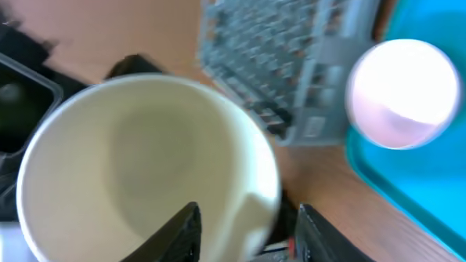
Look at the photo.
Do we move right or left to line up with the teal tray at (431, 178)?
Right.
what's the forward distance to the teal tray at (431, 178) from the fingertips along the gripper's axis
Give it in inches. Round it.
7 in.
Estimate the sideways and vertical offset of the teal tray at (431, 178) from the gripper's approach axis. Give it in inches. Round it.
Right 8 in, down 4 in.
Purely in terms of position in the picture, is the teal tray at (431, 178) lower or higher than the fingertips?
Higher.
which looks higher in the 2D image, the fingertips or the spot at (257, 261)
The fingertips.
